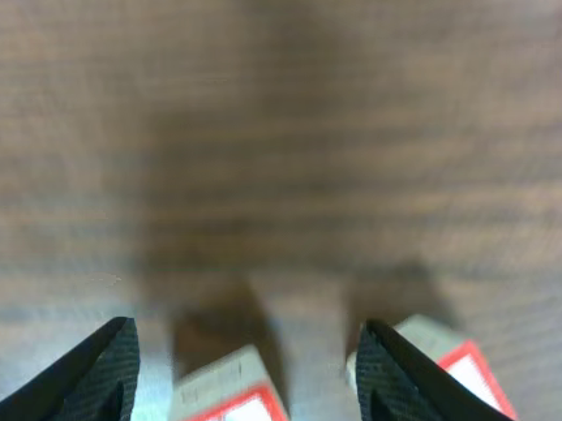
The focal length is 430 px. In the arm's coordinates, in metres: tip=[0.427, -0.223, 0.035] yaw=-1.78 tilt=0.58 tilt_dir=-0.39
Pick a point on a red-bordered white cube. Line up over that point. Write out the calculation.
Red-bordered white cube: pixel (224, 396)
Where the gripper would land: (225, 307)
Error right in the picture ≈ -0.002 m
Error up in the picture ≈ -0.019 m
Picture right, in the arm's axes = (cos(yaw), sin(yaw)) = (cos(-1.78), sin(-1.78)) = (-0.208, -0.978)
Picture up, in the arm's axes = (-sin(yaw), cos(yaw)) = (0.978, -0.208)
Move = error right · picture right + error up · picture up = -0.002 · (-0.208, -0.978) + (-0.019) · (0.978, -0.208) = (-0.018, 0.006) m
Goal = tip + move = (0.427, -0.223) + (-0.018, 0.006) = (0.409, -0.217) m
Distance to move = √((-0.018)² + 0.006²) = 0.019 m
Lined up already (within 0.02 m)? 0.019 < 0.02, so yes
